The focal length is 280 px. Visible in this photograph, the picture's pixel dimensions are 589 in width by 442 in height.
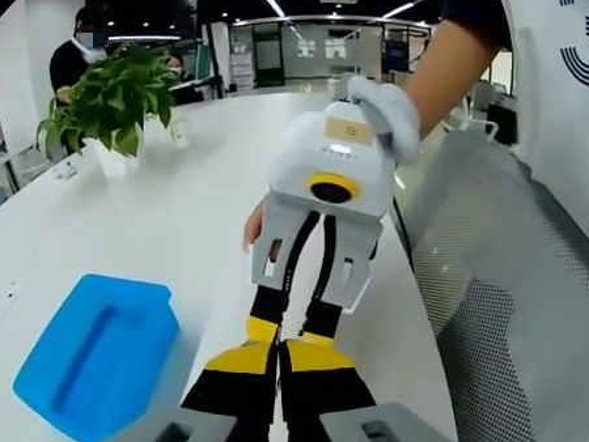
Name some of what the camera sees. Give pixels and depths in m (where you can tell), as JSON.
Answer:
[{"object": "mesh chair", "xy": [518, 321]}, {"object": "potted plant", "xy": [115, 100], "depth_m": 0.443}, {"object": "blue container", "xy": [98, 355], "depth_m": 0.207}]

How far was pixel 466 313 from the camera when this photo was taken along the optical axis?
0.247 metres

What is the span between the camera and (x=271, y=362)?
0.099 meters

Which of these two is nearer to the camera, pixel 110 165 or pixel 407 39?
pixel 110 165

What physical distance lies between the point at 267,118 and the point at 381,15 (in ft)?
19.466

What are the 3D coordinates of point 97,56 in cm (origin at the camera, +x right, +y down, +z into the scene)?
(-106.3, -90.7, 102.4)

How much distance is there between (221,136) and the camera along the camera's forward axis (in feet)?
2.732

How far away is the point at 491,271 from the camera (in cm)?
24.1

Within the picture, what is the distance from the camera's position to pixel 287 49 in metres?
5.283

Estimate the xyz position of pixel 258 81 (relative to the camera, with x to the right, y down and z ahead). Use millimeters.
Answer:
(-765, -3105, 5564)

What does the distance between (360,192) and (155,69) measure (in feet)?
2.104

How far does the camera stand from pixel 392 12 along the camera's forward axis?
449.1 centimetres

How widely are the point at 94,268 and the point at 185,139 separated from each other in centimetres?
55.5

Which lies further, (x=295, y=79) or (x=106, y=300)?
(x=295, y=79)

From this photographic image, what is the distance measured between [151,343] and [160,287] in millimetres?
55

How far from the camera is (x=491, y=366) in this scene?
18.1 cm

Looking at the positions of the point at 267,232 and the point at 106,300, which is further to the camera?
the point at 106,300

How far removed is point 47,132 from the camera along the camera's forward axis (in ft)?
1.400
